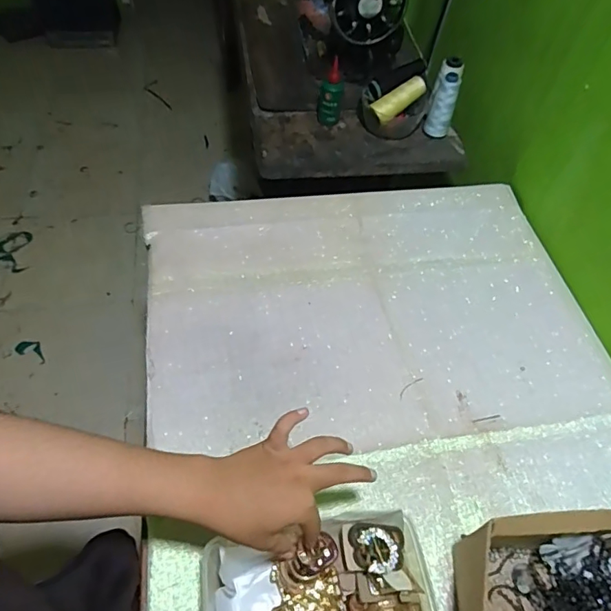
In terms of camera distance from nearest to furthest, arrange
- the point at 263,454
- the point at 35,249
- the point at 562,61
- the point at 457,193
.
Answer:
the point at 263,454, the point at 562,61, the point at 457,193, the point at 35,249

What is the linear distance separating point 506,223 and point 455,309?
0.195 m

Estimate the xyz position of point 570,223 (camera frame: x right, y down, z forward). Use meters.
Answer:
(0.375, -0.116, 0.690)

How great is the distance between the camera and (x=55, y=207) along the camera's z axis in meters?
1.714

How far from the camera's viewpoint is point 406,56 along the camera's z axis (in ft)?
3.221

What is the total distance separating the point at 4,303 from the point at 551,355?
148.8 centimetres

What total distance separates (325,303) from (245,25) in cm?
71.7

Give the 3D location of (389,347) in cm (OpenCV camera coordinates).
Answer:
(11.0, 5.5, 64.0)

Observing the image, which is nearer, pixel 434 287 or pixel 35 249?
pixel 434 287

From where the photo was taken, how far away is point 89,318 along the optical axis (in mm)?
1490

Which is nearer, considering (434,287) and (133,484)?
(133,484)

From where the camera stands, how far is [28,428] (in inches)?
13.85

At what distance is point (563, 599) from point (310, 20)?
1.131 metres

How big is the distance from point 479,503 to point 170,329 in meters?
0.422

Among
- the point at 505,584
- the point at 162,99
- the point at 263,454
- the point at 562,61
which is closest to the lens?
the point at 263,454

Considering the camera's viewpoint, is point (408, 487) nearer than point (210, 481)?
No

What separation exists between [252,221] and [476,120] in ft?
1.576

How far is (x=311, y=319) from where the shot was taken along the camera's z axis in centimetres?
65.8

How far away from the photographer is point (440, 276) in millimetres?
709

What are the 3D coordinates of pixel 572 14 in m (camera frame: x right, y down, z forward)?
(0.361, -0.393, 0.659)

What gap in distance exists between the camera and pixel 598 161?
0.626 meters

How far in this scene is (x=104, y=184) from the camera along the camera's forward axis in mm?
1850

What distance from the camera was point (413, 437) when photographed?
22.42 inches
